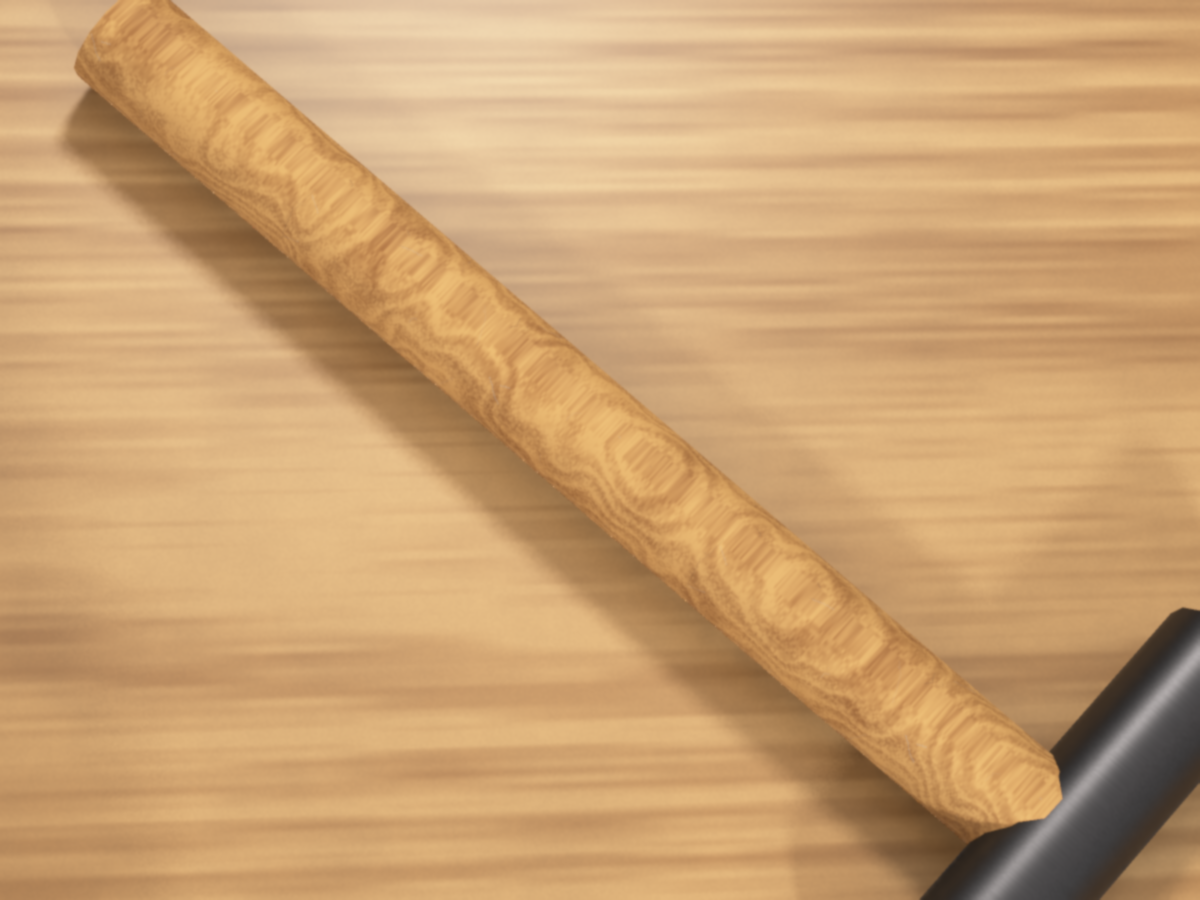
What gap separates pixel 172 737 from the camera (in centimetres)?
80.6

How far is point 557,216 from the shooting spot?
86.1cm

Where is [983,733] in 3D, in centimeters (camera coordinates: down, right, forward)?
(5.7, 7.7, 80.2)

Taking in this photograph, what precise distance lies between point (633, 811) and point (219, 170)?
0.519 ft

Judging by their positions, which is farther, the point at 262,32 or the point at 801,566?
the point at 262,32

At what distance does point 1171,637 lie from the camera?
81.9 cm

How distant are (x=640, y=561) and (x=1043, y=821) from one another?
98mm

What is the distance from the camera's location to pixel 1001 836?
0.797 metres

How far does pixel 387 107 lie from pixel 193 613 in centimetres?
12.3

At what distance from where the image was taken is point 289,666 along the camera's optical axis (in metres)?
0.815

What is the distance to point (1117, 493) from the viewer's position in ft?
2.800

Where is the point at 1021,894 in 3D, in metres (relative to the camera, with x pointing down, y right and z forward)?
(0.087, 0.083, 0.789)

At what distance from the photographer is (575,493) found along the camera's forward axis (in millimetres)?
821

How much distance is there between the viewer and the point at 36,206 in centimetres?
84.6

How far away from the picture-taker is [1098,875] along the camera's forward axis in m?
0.798

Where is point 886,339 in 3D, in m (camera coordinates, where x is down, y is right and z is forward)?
(-0.024, 0.061, 0.860)

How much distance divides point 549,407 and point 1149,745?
0.139 metres

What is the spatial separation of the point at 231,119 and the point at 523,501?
0.100m

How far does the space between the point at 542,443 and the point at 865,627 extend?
76 millimetres
